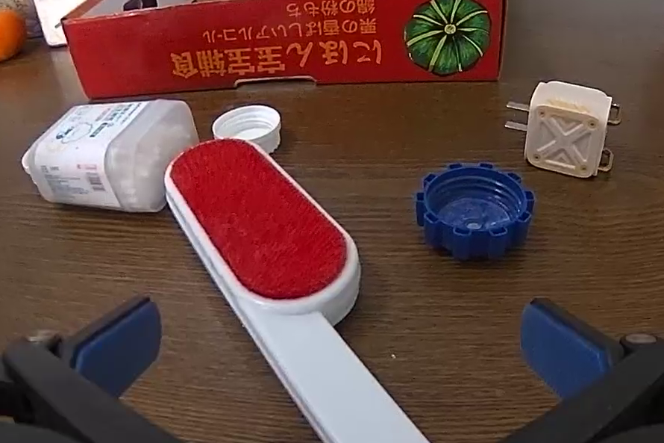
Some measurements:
(1) How wide must the gripper open to fit around the blue cap?
[A] 22 mm
[B] 54 mm
[C] 83 mm
[D] 35 mm
Solution: B
(2) Distance, the white lid @ (256, 122) to the red lint brush @ (276, 254)?
[A] 546 mm
[B] 266 mm
[C] 1120 mm
[D] 130 mm
Solution: D
(3) What's the depth of the red lint brush in this frame?
[A] 362 mm
[B] 130 mm
[C] 604 mm
[D] 217 mm
Solution: D
